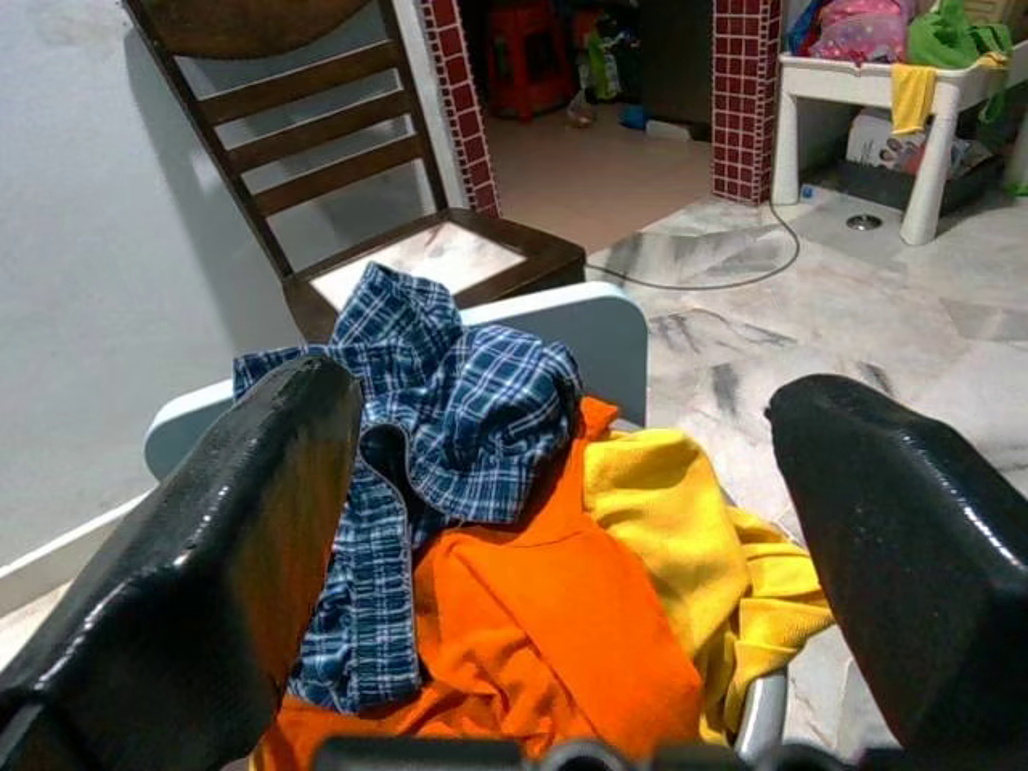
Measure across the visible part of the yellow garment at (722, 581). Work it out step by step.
True size ≈ 13.3 cm
Edge pixels: (646, 431), (768, 672)
Apparent size = sqrt((768 - 646)^2 + (672 - 431)^2) = 270 px
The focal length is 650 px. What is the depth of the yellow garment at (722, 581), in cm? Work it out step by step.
Distance from the camera = focal length * true size / apparent size = 650 * 13.3 / 270 = 32.0 cm
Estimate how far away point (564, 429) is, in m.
0.366
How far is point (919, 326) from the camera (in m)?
1.291
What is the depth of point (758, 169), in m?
1.745
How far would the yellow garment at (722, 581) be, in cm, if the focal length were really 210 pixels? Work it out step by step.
Distance from the camera = focal length * true size / apparent size = 210 * 13.3 / 270 = 10.3 cm
